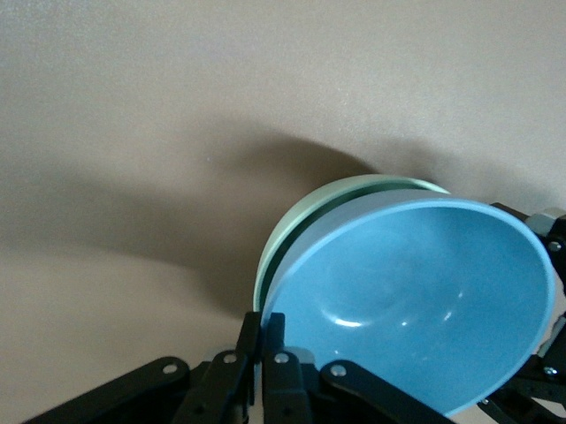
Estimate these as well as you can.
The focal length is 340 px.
The z-distance from the camera to the spot at (137, 242) is 0.208 meters.
Measured from the camera, the farther of the spot at (538, 140) and the spot at (89, 88) is the spot at (538, 140).
Measured from the camera, the spot at (386, 94) is 0.203 meters away.
Comparing the spot at (111, 246) with the spot at (493, 302), the nearer to the camera is the spot at (493, 302).
The spot at (296, 48) appears at a camera distance of 0.184 meters.
In the real scene, the spot at (296, 48) and the spot at (137, 242) are separated by 0.146 meters, point to point.
